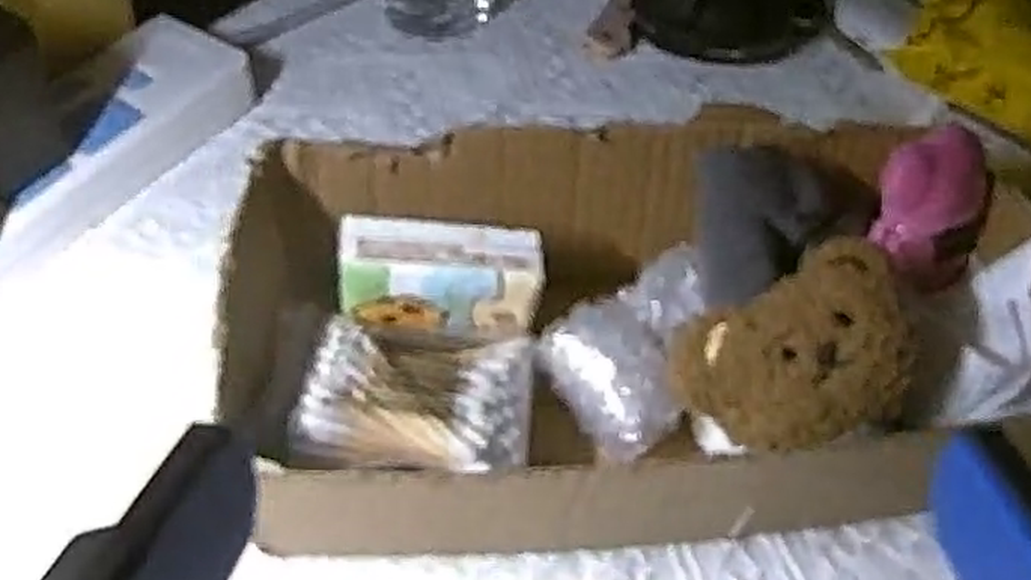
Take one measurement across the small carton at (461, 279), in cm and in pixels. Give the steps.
Real span ≈ 6.6 cm
Opposite edges: (337, 270), (543, 286)
Span in pixels = √((543 - 337)² + (286 - 270)²) = 207 px
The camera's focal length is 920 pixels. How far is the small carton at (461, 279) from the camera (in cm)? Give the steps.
Distance = focal length · real span / span in pixels = 920 · 6.6 / 207 = 29.3 cm
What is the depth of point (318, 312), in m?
0.299
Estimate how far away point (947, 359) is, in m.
0.272
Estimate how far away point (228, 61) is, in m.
0.404
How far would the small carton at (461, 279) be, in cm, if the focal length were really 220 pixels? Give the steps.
Distance = focal length · real span / span in pixels = 220 · 6.6 / 207 = 7.0 cm
